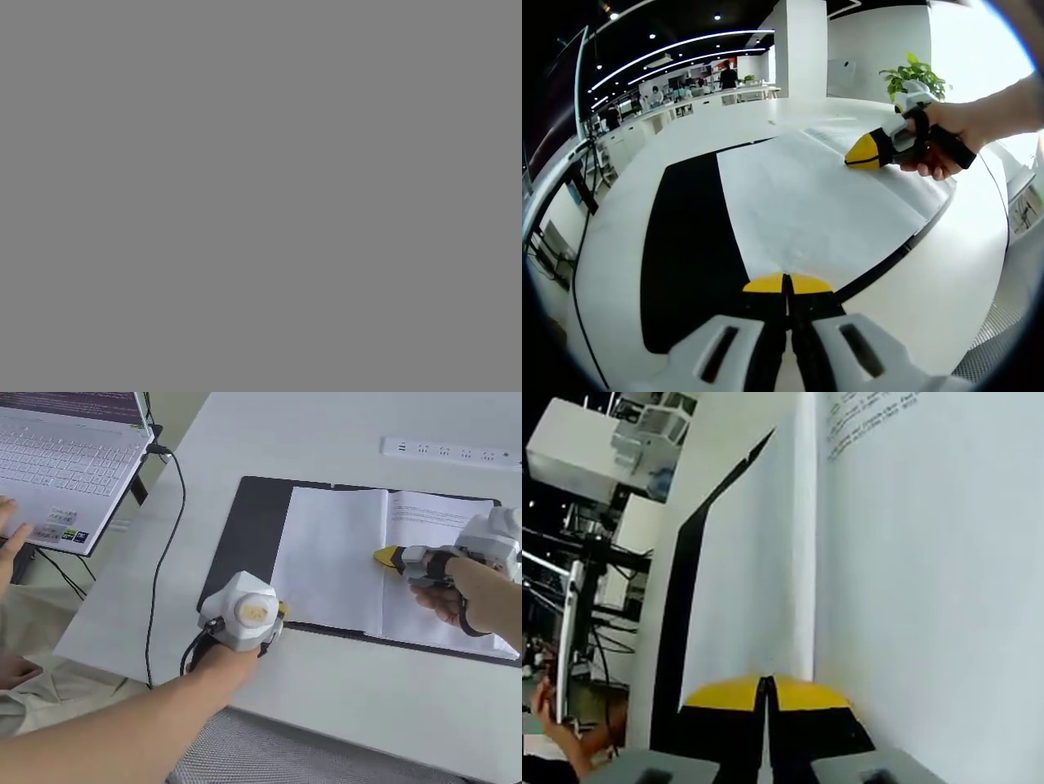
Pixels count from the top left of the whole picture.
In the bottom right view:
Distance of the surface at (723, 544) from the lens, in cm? 25.1 centimetres
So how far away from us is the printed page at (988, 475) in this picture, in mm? 74 millimetres
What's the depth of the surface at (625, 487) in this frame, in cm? 383.9 centimetres
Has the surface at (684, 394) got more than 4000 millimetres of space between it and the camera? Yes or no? No
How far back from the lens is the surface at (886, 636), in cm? 9.5 centimetres
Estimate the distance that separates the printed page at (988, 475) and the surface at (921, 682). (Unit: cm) 6.2 centimetres
